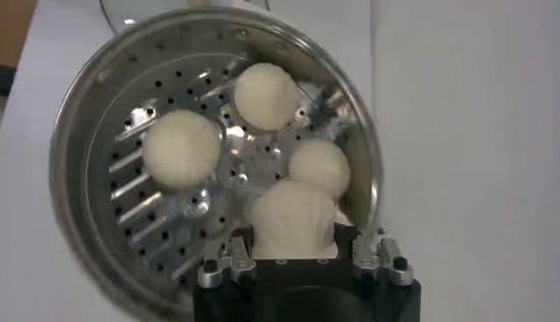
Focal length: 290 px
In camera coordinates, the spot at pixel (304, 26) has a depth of 22.9 in.
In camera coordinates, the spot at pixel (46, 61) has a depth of 16.4 in.
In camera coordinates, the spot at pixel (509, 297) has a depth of 13.3 in.
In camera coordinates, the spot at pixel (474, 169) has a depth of 15.7 in.
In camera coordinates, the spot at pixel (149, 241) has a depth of 11.1 in.
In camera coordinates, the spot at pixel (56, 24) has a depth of 16.9 in.
